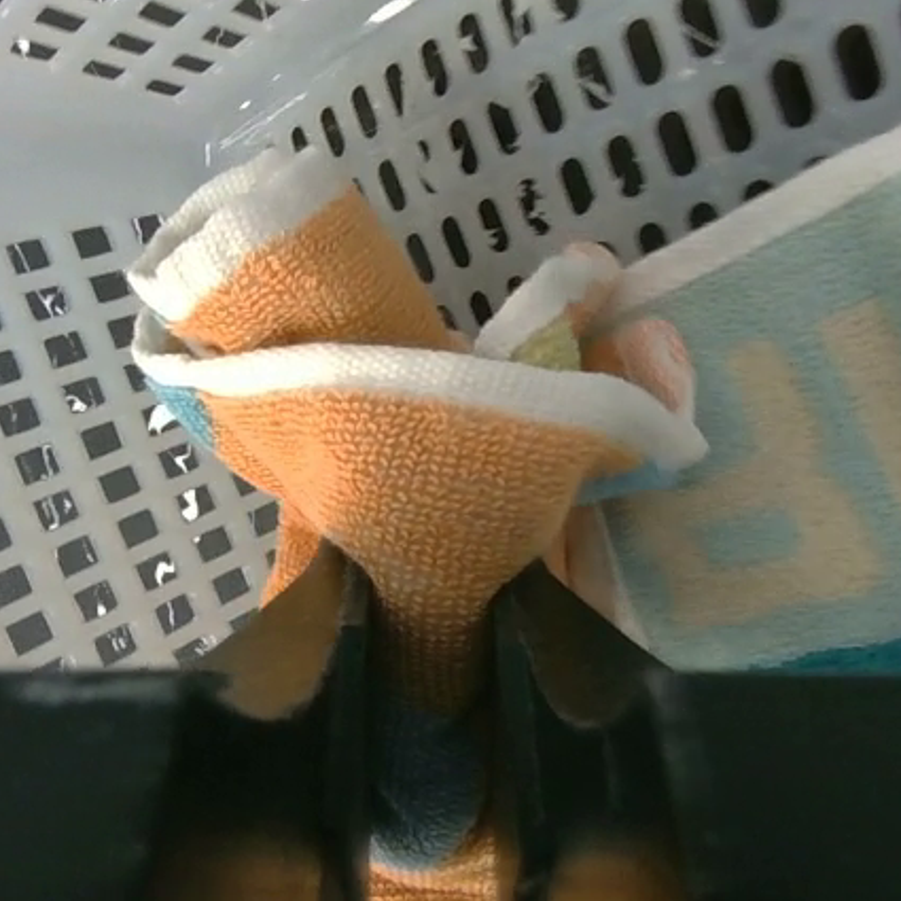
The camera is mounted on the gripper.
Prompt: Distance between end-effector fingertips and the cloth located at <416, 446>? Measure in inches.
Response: The cloth located at <416, 446> lies roughly 2.1 inches from the fingertips.

